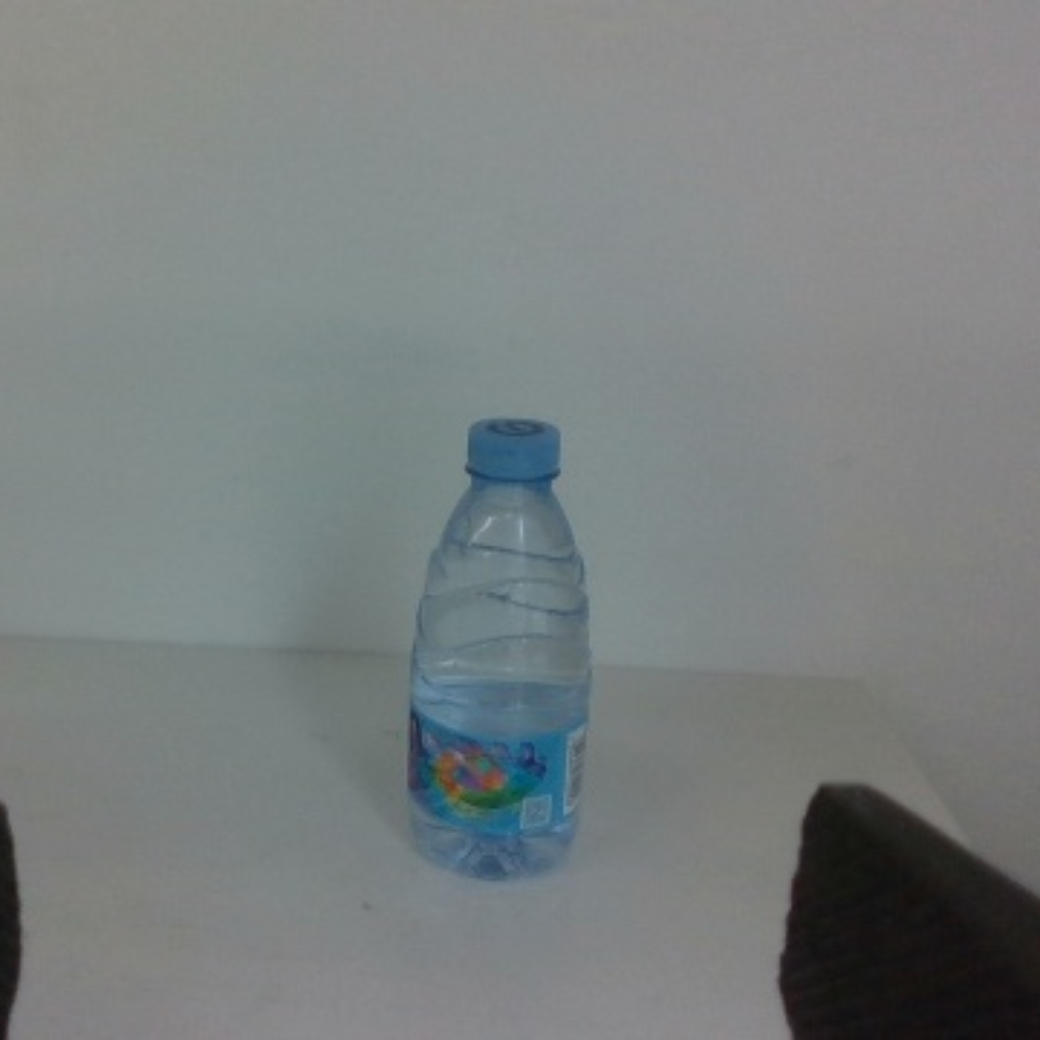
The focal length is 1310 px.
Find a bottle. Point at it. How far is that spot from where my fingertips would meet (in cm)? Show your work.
Where the fingertips would meet: pixel (416, 870), depth ~ 11.9 cm
Bottle: pixel (501, 677), depth ~ 45.9 cm
Forward = object depth - fingertip depth = 45.9 - 11.9 = 34.0 cm
Right of the fingertips ~ 4.9 cm
Down from the fingertips ~ 2.3 cm
Distance = sqrt(forward**2 + right**2 + down**2) = sqrt(34.0**2 + 4.9**2 + 2.3**2) = 34.4 cm
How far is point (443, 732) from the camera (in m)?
0.470
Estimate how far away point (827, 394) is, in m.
0.617
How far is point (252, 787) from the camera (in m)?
0.547
